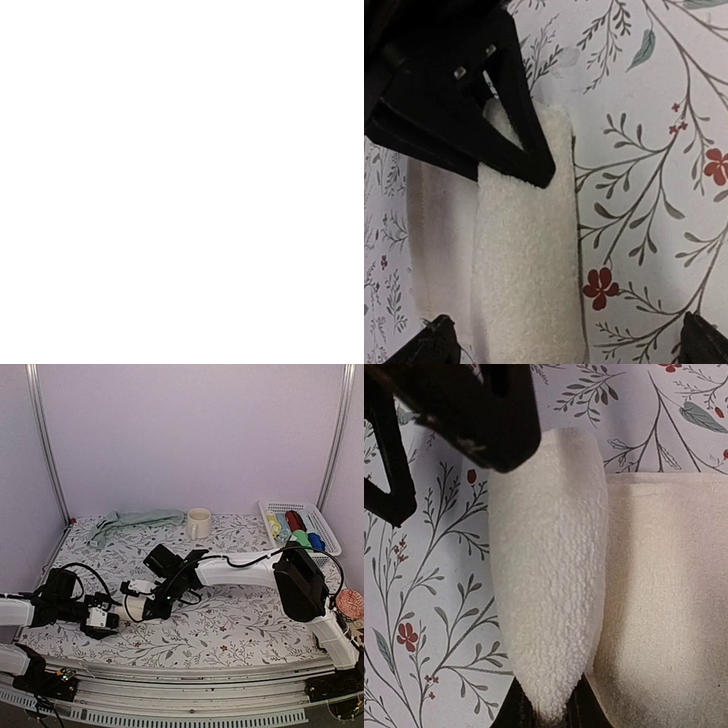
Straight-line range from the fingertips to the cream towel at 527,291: 3 cm.
